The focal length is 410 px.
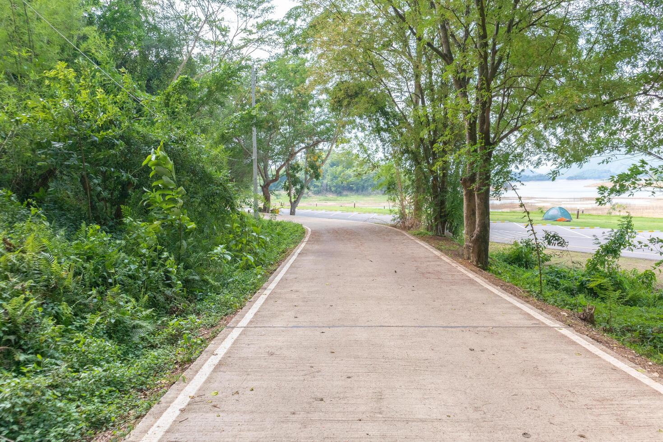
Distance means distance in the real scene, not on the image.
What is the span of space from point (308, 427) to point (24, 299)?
3.43 m

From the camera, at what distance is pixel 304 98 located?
31.4 metres

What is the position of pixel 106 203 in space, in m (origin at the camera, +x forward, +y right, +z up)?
(8.19, -4.50, 0.36)

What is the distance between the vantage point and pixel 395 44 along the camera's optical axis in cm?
1684

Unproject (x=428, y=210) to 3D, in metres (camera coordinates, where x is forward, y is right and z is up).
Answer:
(19.61, 4.62, 0.49)

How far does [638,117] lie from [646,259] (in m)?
11.2

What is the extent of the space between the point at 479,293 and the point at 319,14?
585 inches

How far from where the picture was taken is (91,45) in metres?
13.2

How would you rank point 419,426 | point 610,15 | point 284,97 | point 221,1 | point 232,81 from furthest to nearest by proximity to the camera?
point 284,97
point 221,1
point 232,81
point 610,15
point 419,426

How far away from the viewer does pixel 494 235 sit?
88.2ft

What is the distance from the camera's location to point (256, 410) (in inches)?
138

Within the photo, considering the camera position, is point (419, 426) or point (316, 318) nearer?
point (419, 426)

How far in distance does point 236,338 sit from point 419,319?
262 cm

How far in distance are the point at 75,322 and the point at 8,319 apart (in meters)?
0.83

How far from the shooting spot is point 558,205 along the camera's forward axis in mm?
37094

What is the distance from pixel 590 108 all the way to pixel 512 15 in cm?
281

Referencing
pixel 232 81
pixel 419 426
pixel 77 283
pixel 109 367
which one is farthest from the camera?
pixel 232 81

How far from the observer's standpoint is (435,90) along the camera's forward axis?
16766 mm

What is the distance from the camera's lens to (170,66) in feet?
70.2

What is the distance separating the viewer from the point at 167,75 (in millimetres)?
21188

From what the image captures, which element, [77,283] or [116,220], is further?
[116,220]

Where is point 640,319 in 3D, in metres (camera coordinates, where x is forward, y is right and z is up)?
(6.35, 4.78, -1.52)

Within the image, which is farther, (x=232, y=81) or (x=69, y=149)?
(x=232, y=81)
